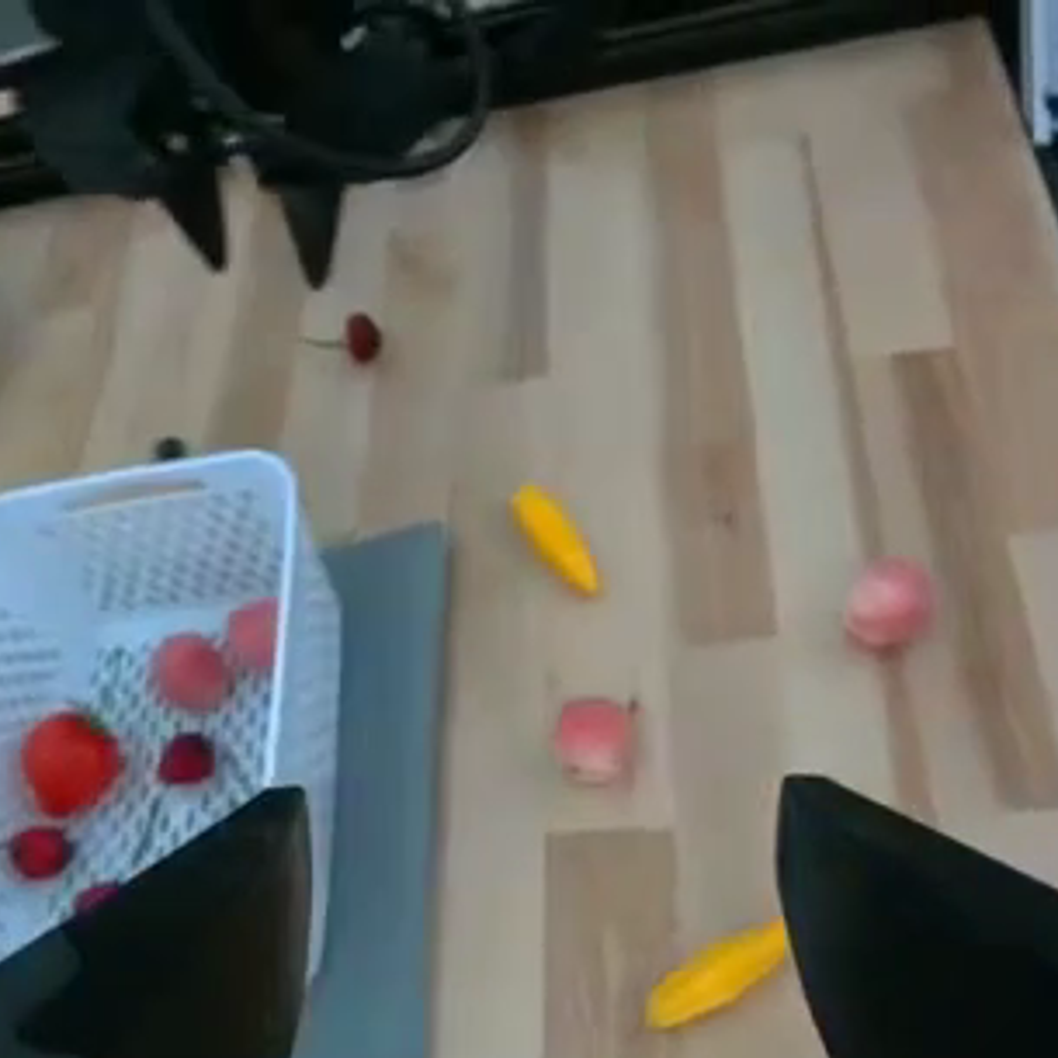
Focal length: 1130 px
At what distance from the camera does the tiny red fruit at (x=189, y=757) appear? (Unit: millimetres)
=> Somewhere near 437 millimetres.
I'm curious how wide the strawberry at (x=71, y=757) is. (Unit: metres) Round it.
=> Around 0.04 metres, I'd say.
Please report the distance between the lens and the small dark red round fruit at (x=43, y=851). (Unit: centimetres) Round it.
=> That's 43 centimetres.
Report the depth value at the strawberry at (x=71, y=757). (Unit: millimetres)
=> Looks like 438 millimetres.
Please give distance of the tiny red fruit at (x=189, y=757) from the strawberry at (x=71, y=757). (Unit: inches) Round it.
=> ~2 inches
